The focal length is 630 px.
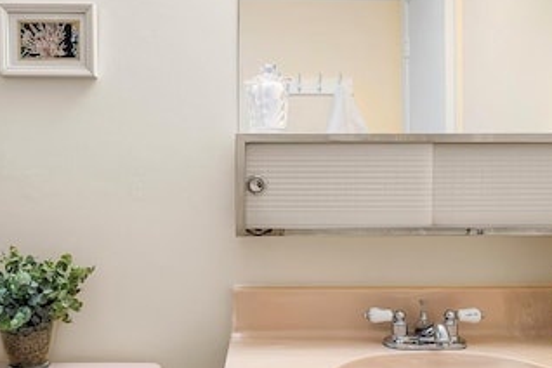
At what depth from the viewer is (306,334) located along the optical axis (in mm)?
1178

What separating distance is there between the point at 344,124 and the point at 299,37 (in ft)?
0.61

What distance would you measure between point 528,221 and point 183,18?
733 mm

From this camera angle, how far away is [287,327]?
3.87 ft

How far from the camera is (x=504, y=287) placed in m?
1.20

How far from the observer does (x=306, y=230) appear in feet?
3.68

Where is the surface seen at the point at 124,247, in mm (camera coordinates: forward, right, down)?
(1187, -288, 120)

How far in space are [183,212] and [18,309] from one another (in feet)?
1.09

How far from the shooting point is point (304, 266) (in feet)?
3.98

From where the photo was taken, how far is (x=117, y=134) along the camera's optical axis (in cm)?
118

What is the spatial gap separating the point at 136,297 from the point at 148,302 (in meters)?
0.03

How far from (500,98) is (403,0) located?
26 centimetres

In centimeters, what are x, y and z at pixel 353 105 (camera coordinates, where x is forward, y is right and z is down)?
(118, 14, -15)

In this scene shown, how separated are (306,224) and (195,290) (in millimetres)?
255

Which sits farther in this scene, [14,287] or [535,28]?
[535,28]

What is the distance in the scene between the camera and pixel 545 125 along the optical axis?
1.20 metres

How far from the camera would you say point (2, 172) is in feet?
3.86

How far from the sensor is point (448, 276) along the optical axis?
1217mm

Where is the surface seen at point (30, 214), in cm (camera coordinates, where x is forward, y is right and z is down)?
(118, -46, 6)
